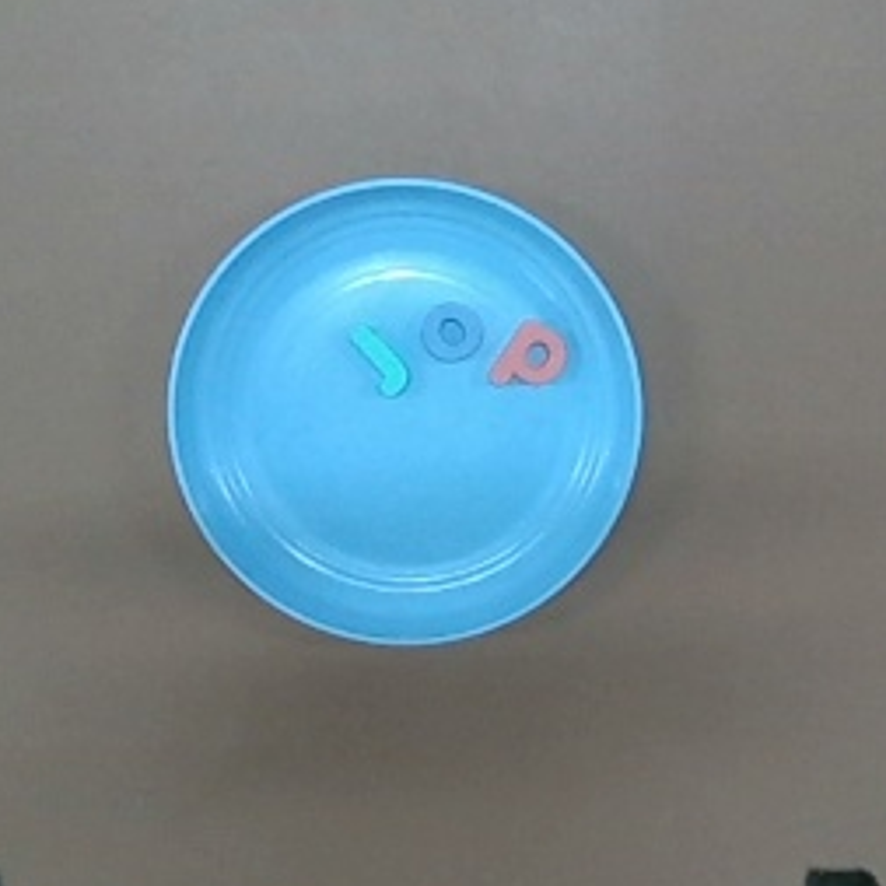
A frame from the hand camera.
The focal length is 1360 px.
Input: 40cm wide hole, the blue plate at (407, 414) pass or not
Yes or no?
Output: yes
